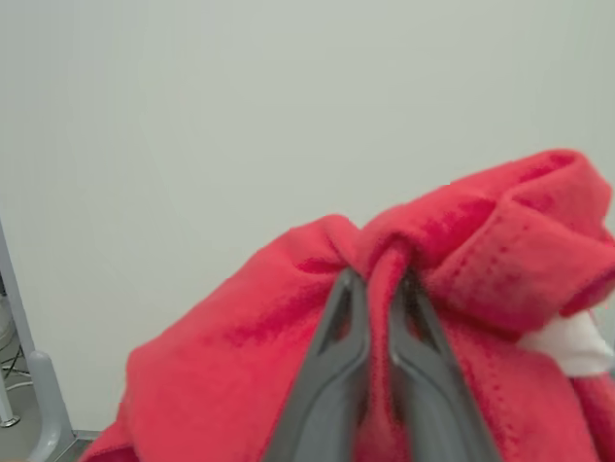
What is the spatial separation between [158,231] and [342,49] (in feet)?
1.273

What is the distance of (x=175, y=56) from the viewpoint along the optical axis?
69.1 centimetres

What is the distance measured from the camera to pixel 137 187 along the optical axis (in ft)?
2.499

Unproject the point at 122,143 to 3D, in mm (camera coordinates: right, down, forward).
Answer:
(-262, -126, 745)

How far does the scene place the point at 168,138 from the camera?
72.8cm

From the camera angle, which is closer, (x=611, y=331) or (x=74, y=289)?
(x=611, y=331)

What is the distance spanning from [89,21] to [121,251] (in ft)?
1.086

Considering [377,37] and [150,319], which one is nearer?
[377,37]

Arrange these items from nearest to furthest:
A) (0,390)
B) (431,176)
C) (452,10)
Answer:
(452,10) → (431,176) → (0,390)

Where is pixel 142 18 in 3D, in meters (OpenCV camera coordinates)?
(-0.217, -0.283, 0.686)

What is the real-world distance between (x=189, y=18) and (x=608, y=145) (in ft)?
1.922

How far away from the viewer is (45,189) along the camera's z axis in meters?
0.796

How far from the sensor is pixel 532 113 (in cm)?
60.3

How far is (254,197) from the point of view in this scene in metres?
0.727

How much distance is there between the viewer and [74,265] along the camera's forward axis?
2.717 ft

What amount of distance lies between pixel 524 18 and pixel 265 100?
1.169 ft

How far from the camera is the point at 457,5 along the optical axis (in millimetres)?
589

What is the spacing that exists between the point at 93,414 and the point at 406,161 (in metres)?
0.726

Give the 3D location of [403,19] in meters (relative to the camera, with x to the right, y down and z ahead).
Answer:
(0.124, -0.272, 0.610)

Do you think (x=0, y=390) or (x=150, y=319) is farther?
(x=0, y=390)

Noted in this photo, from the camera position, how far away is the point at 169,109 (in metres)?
0.715

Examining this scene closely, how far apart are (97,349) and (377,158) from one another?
582 mm

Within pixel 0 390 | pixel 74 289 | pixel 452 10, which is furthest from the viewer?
pixel 0 390
